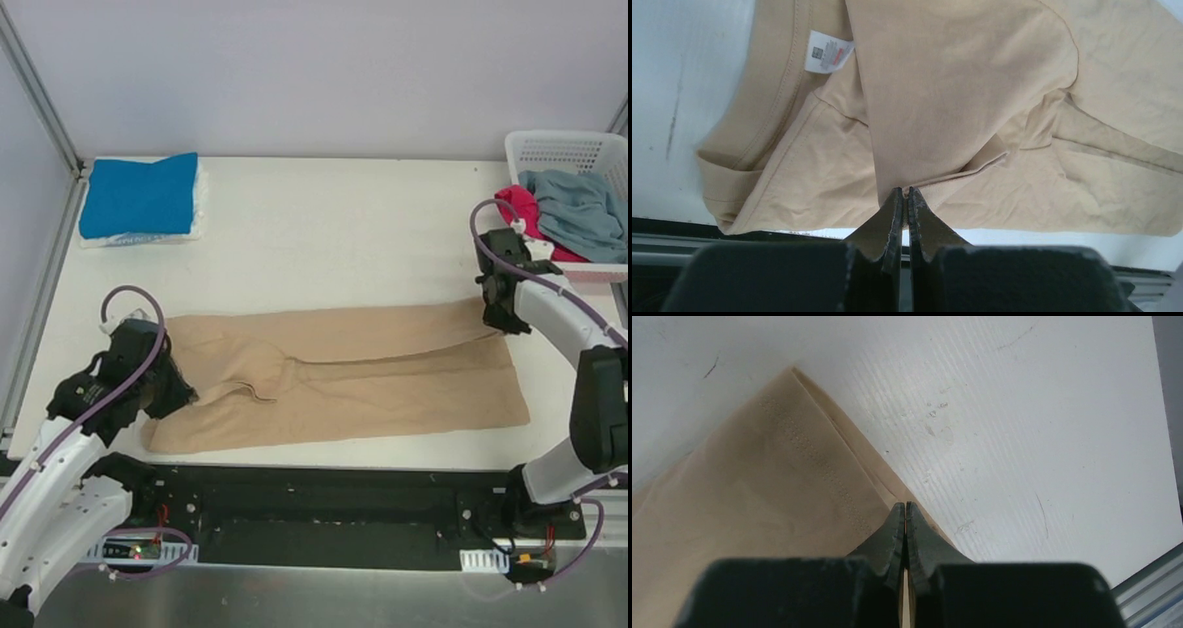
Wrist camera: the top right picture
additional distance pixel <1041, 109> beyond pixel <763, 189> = 83 mm
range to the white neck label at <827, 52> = 176 mm
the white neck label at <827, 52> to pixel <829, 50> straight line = 2 mm
